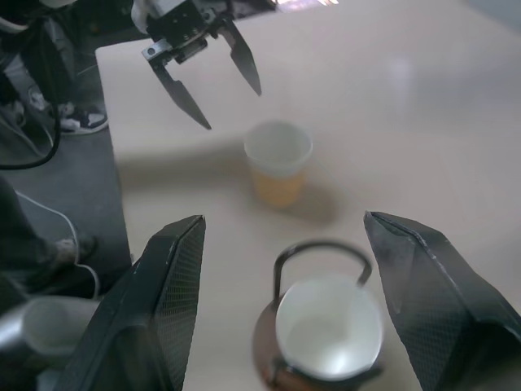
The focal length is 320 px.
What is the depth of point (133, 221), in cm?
38.3
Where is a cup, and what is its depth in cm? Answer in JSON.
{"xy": [278, 147], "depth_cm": 35.9}
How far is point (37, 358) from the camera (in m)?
0.352
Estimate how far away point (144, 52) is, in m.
0.281
